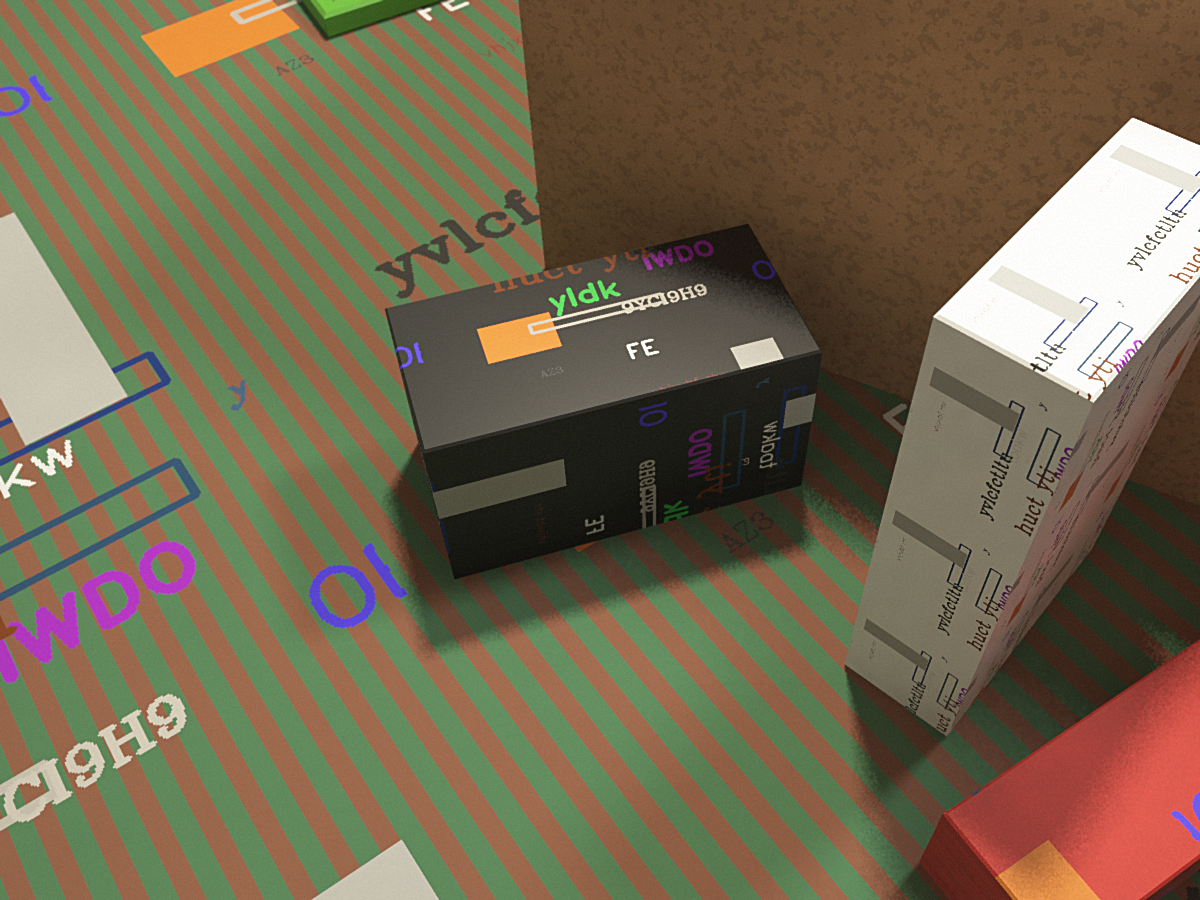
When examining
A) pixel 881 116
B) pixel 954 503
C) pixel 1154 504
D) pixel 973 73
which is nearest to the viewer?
pixel 954 503

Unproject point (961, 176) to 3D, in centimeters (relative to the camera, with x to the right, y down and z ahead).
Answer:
(11.1, -8.4, 36.8)

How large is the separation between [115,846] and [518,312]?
7.96 inches

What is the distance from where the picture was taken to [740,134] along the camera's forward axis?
40.0 centimetres

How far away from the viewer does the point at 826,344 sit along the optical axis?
1.479 feet

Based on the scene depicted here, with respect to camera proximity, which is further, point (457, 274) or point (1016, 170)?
point (457, 274)

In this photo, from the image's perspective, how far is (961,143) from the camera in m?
0.36

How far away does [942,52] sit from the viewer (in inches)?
13.46

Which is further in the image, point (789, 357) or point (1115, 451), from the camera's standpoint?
point (789, 357)

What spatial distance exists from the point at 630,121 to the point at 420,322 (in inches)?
4.20

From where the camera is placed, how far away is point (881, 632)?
13.96 inches

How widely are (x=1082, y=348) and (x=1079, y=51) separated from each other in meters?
0.12

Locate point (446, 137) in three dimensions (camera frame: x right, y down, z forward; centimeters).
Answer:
(-7.2, -14.6, 55.9)

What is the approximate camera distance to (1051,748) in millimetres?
324

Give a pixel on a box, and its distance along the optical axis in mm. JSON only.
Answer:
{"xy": [606, 396], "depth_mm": 363}

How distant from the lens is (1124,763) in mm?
320

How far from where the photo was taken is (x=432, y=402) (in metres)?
0.36

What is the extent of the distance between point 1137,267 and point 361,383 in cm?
29.2
